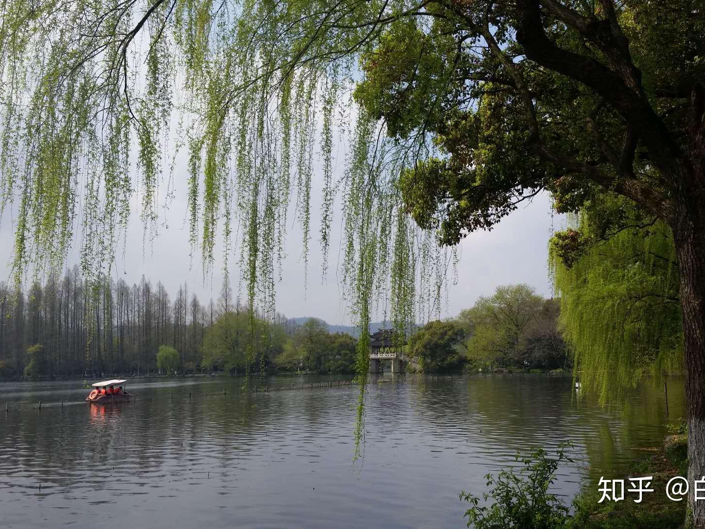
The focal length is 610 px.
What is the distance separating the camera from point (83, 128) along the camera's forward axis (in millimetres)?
3848

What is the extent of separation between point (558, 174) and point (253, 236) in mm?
5805

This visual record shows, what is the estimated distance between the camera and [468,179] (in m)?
9.00

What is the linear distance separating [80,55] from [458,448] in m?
19.7

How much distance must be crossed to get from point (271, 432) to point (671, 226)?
76.9 ft

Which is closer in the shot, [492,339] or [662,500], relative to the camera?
[662,500]

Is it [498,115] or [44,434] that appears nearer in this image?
[498,115]

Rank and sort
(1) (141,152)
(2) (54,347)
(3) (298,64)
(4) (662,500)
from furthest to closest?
(2) (54,347) → (4) (662,500) → (3) (298,64) → (1) (141,152)

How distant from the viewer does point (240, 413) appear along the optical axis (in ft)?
117

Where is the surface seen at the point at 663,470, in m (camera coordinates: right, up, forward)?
(5.82, -3.86, 11.78)

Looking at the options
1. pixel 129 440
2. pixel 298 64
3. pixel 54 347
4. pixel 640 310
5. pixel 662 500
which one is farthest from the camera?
pixel 54 347

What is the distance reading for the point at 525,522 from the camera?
7791mm

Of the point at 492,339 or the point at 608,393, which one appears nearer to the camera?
the point at 608,393

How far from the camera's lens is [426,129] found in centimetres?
500

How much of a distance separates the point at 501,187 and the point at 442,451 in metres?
14.1

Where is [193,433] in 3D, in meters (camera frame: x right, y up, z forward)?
(-7.12, -7.55, 27.11)

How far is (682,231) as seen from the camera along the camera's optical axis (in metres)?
5.89

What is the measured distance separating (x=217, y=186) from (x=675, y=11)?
7.44 m

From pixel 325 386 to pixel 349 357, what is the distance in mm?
19744

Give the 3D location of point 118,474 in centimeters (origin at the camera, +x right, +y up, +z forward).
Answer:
(-726, -651, 1871)

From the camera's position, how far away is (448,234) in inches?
342

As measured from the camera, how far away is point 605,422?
2562 cm

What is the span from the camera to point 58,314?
25.2 feet
